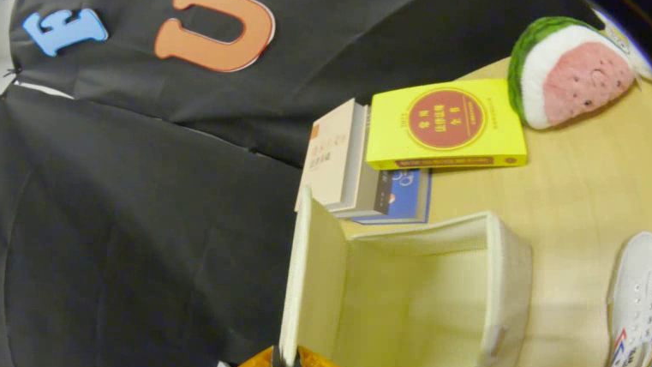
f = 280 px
Query: Can you estimate how far point [253, 51] is from point [525, 227] in millimeters?
Result: 712mm.
Query: From this vantage point, how far off is point [459, 261] in millimeters?
Result: 353mm.
Query: Tell me which of point [478, 115] and point [282, 70] is more distant from the lens.
Result: Point [282, 70].
Query: Range to point [71, 328] in millimeters?
Result: 489mm.
